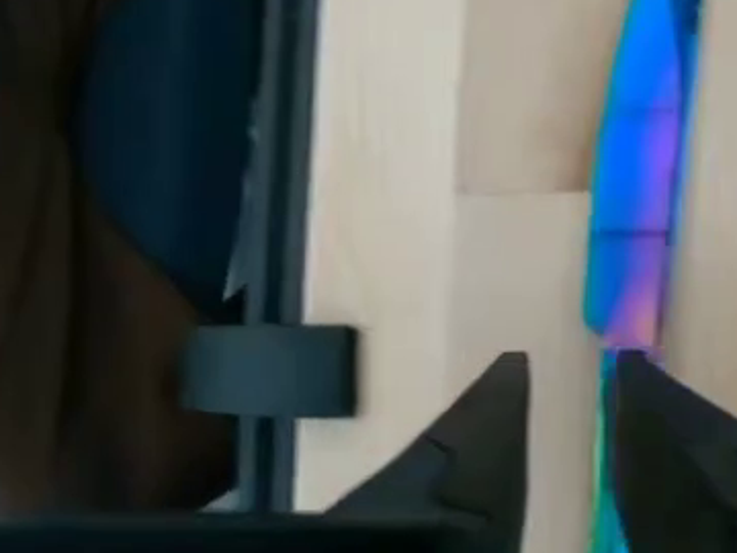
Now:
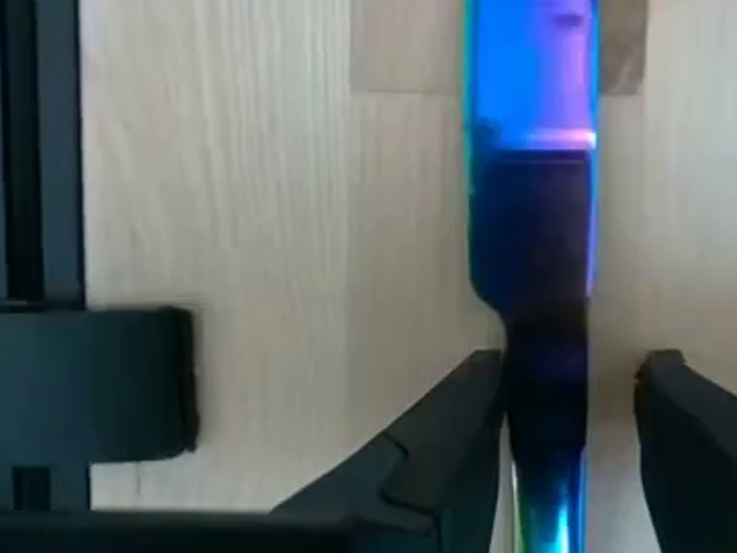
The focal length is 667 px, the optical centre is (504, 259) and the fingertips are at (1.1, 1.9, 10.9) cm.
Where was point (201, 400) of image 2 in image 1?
[360, 384]
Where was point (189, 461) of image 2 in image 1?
[351, 420]
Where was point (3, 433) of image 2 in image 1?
[250, 398]
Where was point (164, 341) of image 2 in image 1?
[341, 347]
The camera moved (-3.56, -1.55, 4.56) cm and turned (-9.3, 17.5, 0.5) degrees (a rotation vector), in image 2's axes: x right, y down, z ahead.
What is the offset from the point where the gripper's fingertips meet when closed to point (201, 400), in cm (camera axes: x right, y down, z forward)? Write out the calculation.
In image 1: (360, 384)
Lens distortion: small
Without the rotation = (360, 384) rotated by (9.3, -17.5, -0.5) degrees = (129, 284)
Shift in y = 284 - 400 = -116 px
Pixels from centre = 284 - 259 = 25 px
Depth = (focal length * move down - pixels from centre * move ahead) / shift = (667 * (-1.55) - 25 * 4.56) / (-116) = (-1033.85 - 114) / (-116) = -1147.85 / (-116) = 9.9 cm
Right of the camera = (x - centre x) * depth / focal length = (201 - 504) * 9.9 / 667 = -4.5 cm
Down from the camera = (y - centre y) * depth / focal length = (400 - 259) * 9.9 / 667 = 2.1 cm
Offset = (right, down, depth) - fingertips = (-4.5, 2.1, 9.9) - (1.1, 1.9, 10.9) = (-5.6, 0.2, -1.0) cm
Between the fingers? no
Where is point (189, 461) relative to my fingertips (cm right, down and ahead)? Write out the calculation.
In image 1: (351, 420)
Lens distortion: small
Without the rotation = (351, 420) rotated by (9.3, -17.5, -0.5) degrees = (121, 323)
Shift in y = 323 - 461 = -138 px
Pixels from centre = 323 - 259 = 64 px
Depth = (focal length * move down - pixels from centre * move ahead) / shift = (667 * (-1.55) - 64 * 4.56) / (-138) = (-1033.85 - 291.84) / (-138) = -1325.69 / (-138) = 9.6 cm
Right of the camera = (x - centre x) * depth / focal length = (189 - 504) * 9.6 / 667 = -4.5 cm
Down from the camera = (y - centre y) * depth / focal length = (461 - 259) * 9.6 / 667 = 2.9 cm
Offset = (right, down, depth) - fingertips = (-4.5, 2.9, 9.6) - (1.1, 1.9, 10.9) = (-5.6, 1.0, -1.3) cm
Between the fingers? no
